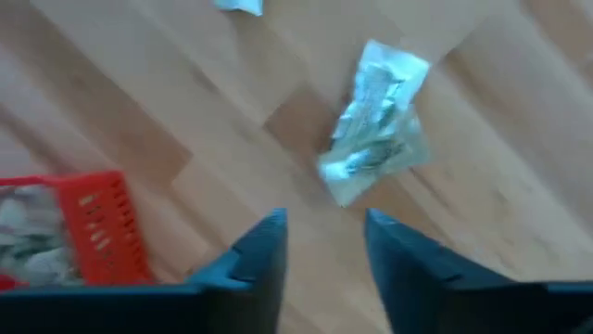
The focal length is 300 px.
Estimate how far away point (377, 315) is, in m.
0.204
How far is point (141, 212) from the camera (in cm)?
21.0
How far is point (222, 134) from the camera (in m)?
0.183
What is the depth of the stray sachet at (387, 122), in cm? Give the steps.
True size ~ 8.1 cm
Opposite edges: (359, 194), (415, 56)
Size in the image = sqrt((415 - 359)**2 + (194 - 56)**2) = 149 px
Distance = focal length * true size / size in the image = 300 * 8.1 / 149 = 16.3 cm
